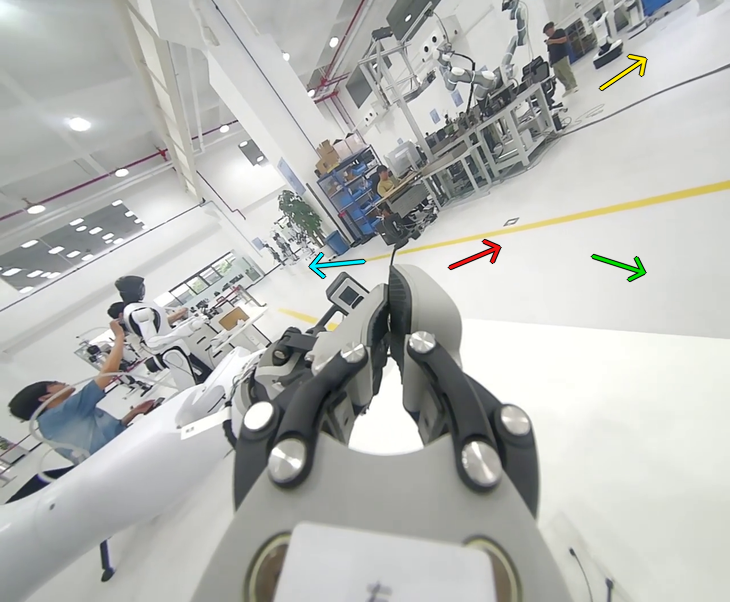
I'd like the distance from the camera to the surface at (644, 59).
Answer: 12.3 ft
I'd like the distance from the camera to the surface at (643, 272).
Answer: 4.1 ft
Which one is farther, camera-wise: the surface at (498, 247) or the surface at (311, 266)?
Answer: the surface at (311, 266)
